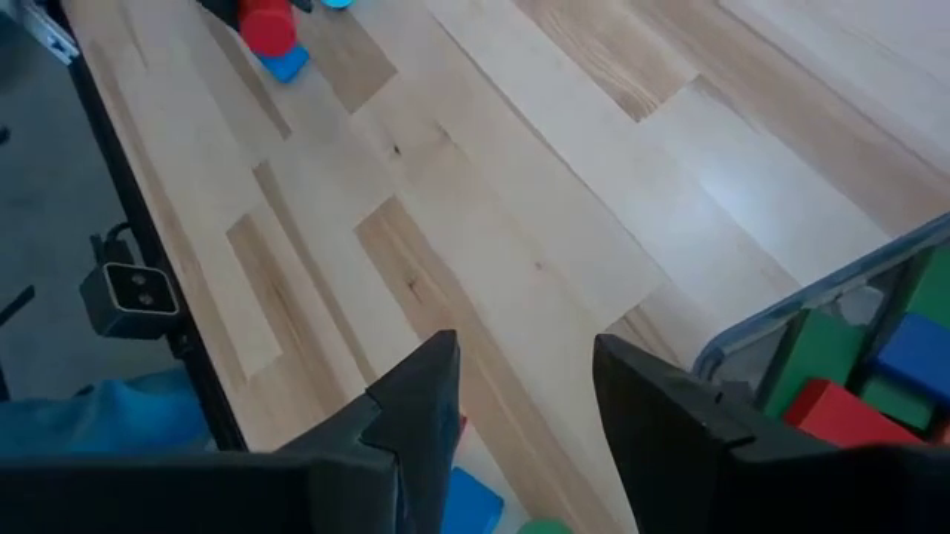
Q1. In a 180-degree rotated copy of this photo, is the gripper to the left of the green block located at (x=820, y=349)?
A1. No.

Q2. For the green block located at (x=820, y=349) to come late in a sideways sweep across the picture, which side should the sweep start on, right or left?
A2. Left.

